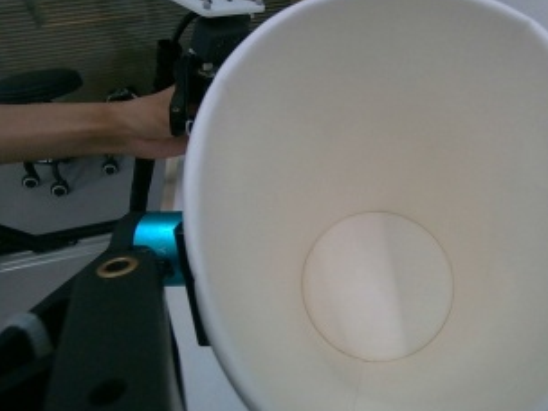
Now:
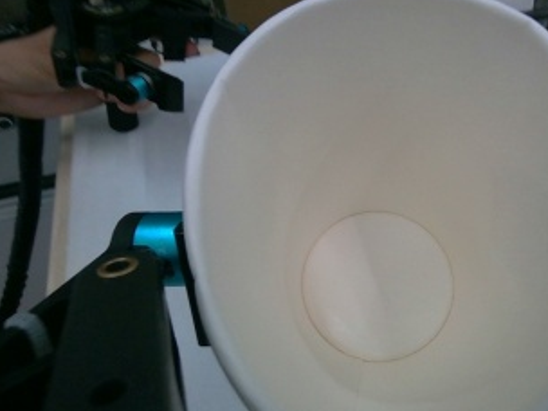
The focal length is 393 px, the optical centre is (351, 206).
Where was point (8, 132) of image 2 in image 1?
[113, 176]
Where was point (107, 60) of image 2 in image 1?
hidden
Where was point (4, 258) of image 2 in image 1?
hidden
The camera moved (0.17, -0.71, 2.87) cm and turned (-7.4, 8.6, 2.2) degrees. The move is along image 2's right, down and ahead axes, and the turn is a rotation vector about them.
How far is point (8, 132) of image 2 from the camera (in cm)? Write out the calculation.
Same point in image 1: (113, 176)
Lens distortion: small
With the camera's turn undone = (113, 176) rotated by (7.4, -8.6, -2.2) degrees = (16, 129)
Parallax in x = 16 - 8 = 8 px, too small to triangulate
Depth ≈ 156.5 cm
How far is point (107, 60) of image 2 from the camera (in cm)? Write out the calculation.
Same point in image 1: hidden, so can't triangulate
Depth ≈ 24.2 cm
